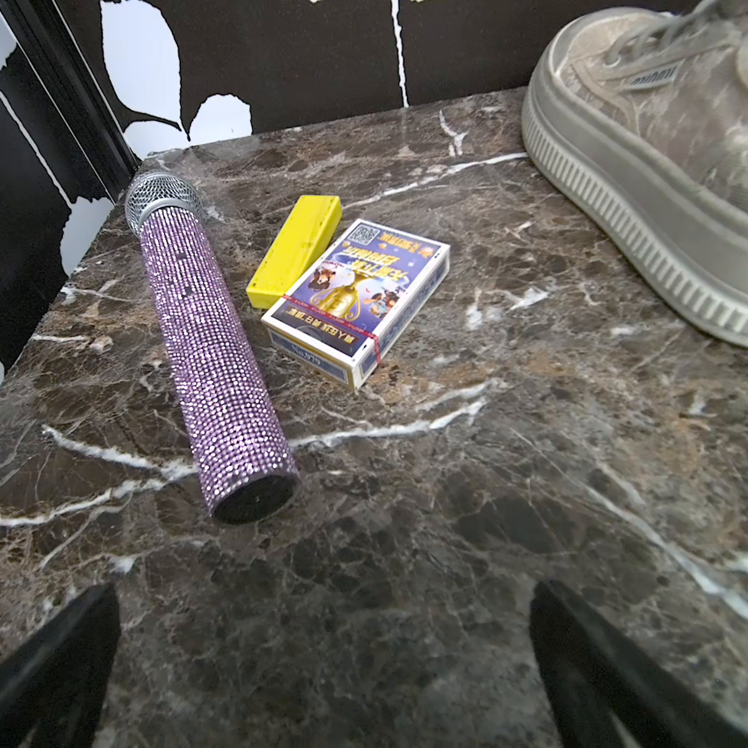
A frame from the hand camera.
Prompt: Gripper tips nearest to the yellow block seen at x=297, y=252 or the purple rhinestone microphone seen at x=210, y=344?
Response: the purple rhinestone microphone

Prompt: Would you say the end effector should go up or down, in its camera view, to point directly at the beige shoe seen at x=738, y=168?
Response: up

Prompt: How far do I need to slide sideways to line up with the beige shoe seen at x=738, y=168?
Response: 0.158 metres right

Prompt: How much reach is still needed along the approach axis to get level with the beige shoe seen at x=738, y=168?
Response: approx. 0.108 metres

